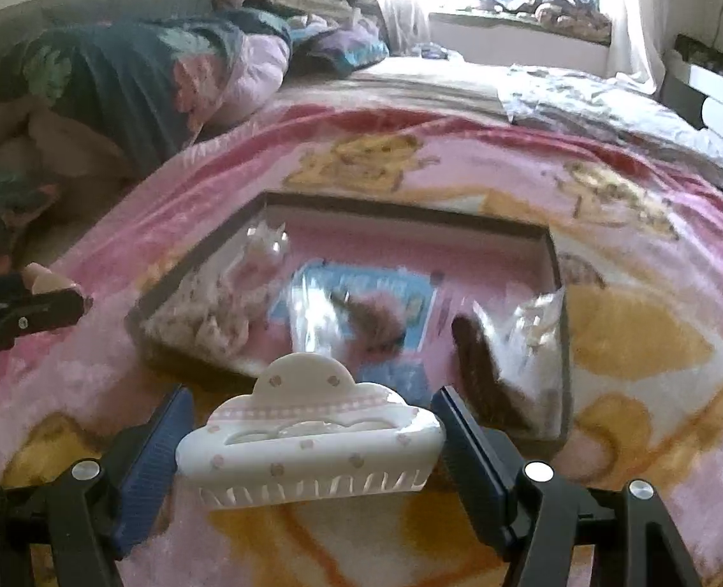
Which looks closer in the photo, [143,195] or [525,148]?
[143,195]

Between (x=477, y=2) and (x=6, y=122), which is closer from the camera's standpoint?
(x=6, y=122)

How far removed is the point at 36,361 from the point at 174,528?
228 mm

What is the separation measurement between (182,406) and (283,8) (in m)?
2.299

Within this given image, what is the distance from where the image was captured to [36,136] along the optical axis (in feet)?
1.474

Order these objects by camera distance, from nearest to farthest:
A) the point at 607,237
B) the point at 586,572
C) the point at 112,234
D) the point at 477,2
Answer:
the point at 586,572
the point at 607,237
the point at 112,234
the point at 477,2

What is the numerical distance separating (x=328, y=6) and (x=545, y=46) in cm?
147.5

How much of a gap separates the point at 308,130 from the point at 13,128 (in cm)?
54.5

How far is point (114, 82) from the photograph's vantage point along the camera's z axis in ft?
1.351

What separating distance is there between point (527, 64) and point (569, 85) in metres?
1.432

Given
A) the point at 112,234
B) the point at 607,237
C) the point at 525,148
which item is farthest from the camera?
the point at 525,148

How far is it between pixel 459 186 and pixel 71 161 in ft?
1.935

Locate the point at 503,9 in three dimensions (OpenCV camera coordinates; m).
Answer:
(1.087, -1.986, 2.101)

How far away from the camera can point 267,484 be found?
0.091 metres

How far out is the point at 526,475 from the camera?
0.233 ft

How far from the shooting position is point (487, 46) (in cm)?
221.4

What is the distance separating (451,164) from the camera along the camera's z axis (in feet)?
1.742

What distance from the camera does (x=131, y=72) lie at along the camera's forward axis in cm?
43.0

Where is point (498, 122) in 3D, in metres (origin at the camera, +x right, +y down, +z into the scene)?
(0.293, -0.350, 0.721)

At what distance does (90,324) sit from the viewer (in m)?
0.306

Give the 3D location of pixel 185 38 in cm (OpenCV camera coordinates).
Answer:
(-28.7, -44.3, 51.8)

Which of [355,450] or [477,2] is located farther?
[477,2]

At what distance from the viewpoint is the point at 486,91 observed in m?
0.956
